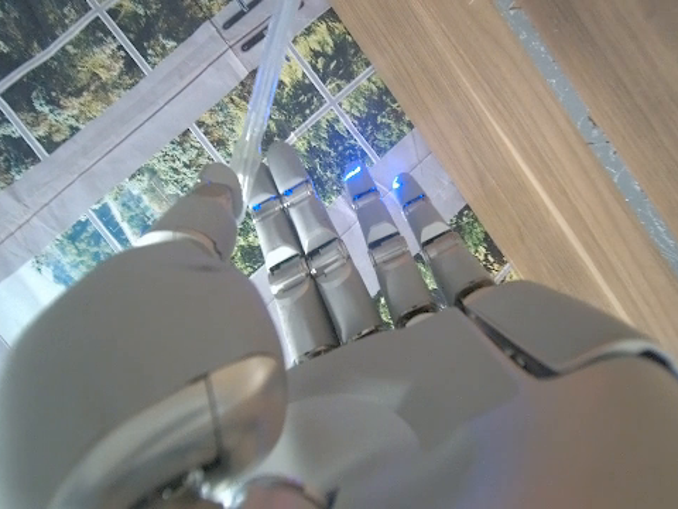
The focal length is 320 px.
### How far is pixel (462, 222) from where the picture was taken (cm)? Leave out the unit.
52.8

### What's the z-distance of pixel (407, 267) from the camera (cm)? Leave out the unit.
11.8

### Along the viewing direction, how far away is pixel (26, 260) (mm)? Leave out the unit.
500

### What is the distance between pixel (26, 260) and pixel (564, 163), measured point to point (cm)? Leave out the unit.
72.2

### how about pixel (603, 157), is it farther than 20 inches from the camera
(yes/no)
no

